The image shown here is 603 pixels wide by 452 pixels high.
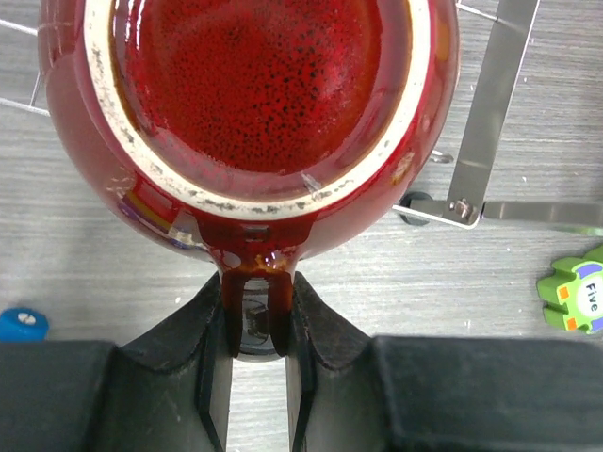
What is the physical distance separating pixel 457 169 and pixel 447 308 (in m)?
0.116

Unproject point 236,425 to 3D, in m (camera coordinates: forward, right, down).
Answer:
(0.274, -0.045, 0.136)

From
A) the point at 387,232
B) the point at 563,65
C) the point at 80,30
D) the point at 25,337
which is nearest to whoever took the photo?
the point at 80,30

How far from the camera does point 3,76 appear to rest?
0.218 meters

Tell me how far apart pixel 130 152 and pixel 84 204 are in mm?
172

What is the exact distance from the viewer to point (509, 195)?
0.311 metres

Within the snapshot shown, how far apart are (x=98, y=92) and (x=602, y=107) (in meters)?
0.363

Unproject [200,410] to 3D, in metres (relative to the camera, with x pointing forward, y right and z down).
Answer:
(0.080, -0.020, 0.037)

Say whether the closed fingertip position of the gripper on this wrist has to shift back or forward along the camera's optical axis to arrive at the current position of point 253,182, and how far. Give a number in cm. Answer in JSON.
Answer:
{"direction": "back", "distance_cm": 5.0}

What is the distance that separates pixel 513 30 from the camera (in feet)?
0.748

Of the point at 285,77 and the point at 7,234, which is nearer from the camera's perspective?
the point at 285,77

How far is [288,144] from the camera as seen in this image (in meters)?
0.099

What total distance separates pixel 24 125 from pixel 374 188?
220mm

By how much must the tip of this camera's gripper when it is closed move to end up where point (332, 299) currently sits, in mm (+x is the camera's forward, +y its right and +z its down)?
(135, 37, 32)

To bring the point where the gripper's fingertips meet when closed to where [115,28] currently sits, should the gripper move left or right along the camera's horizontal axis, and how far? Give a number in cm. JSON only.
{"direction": "left", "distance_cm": 2.5}

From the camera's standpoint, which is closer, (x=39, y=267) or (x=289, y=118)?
(x=289, y=118)

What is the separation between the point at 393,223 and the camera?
0.950 feet

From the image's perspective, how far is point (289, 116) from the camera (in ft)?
0.323

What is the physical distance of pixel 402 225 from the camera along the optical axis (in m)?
0.291

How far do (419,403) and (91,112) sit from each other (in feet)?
0.299

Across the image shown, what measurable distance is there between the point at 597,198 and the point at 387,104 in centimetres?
30.9

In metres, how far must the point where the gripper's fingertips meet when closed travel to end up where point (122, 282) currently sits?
0.138

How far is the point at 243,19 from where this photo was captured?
0.309ft

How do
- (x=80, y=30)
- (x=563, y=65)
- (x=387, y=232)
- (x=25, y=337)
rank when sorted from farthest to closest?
1. (x=563, y=65)
2. (x=387, y=232)
3. (x=25, y=337)
4. (x=80, y=30)

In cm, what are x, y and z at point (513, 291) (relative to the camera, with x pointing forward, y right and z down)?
(31.9, 15.8, 4.9)

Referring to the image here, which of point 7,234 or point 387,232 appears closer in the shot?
point 7,234

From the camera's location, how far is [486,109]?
0.227 meters
